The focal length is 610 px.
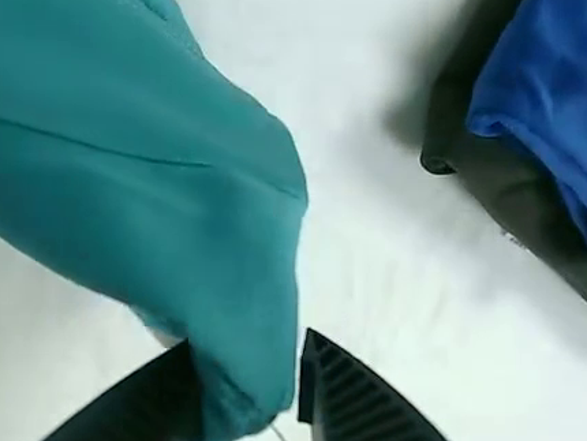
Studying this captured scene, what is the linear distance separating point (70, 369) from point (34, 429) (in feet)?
0.09

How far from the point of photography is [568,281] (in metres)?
0.25

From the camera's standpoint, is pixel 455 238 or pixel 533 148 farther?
pixel 455 238

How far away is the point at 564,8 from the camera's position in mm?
213

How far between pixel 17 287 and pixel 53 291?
1.3cm

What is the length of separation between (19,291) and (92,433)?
148mm

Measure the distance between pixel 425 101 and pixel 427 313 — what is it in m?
0.09

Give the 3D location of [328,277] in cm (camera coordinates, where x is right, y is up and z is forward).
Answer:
(1.4, -2.3, 24.8)

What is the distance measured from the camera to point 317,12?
0.779 feet

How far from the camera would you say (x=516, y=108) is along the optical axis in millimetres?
196

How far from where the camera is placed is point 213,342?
130mm

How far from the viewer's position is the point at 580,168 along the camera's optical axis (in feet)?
0.65

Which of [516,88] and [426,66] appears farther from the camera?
[426,66]

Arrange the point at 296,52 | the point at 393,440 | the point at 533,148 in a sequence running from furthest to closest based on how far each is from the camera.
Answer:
the point at 296,52 → the point at 533,148 → the point at 393,440

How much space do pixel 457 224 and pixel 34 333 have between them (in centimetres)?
17.3

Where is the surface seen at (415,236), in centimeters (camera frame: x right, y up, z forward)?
(5.0, -0.7, 25.3)

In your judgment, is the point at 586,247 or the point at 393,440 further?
the point at 586,247

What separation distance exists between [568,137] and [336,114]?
84mm

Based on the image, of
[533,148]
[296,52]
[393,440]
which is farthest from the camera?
[296,52]

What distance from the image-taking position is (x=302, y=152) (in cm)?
24.1

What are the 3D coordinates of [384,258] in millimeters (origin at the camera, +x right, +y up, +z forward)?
(37, -16, 251)

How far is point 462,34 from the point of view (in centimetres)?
24.7

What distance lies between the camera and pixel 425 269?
25.5 centimetres
